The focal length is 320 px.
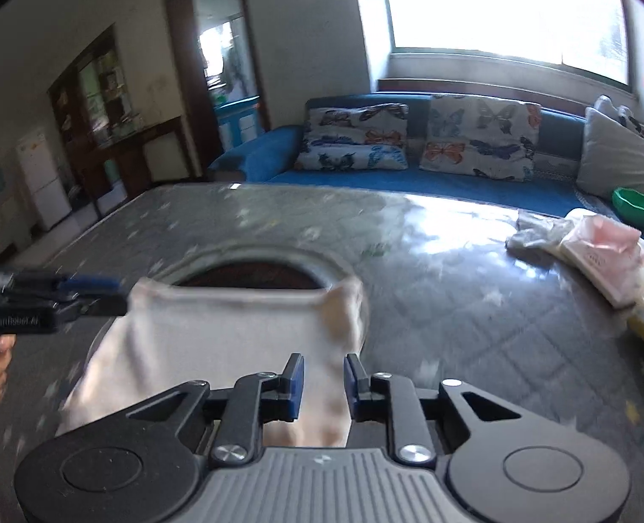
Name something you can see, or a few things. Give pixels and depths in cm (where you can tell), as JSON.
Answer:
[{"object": "green bowl", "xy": [634, 204]}, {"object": "round dark inset", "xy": [245, 273], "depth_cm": 37.0}, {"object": "cream garment", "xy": [238, 330], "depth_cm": 28.8}, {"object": "blue sofa", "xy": [449, 178], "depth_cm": 139.2}, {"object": "dark cabinet", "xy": [123, 144], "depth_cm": 228.1}]

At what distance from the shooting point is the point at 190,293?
34.4 centimetres

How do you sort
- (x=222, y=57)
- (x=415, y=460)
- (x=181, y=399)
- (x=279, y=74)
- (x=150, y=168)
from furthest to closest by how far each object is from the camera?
(x=222, y=57) → (x=150, y=168) → (x=279, y=74) → (x=181, y=399) → (x=415, y=460)

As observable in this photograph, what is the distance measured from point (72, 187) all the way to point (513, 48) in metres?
5.528

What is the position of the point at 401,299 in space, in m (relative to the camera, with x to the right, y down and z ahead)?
(0.076, 0.036, 0.295)

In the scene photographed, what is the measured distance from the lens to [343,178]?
58.87 inches

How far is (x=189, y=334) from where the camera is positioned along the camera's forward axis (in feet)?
0.951

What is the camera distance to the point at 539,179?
4.367ft

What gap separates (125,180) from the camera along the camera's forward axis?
2628mm

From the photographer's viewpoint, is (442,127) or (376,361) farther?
(442,127)

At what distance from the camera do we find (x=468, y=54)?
1852 millimetres

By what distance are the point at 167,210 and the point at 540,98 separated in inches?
84.00

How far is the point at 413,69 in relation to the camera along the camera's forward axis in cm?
199.4

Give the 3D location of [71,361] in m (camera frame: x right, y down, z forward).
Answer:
(-0.298, 0.112, 0.270)

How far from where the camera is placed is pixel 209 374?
0.808 feet

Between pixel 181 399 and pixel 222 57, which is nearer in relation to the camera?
pixel 181 399

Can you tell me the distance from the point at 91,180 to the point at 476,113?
407.6 cm

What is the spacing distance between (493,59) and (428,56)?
1.645 feet
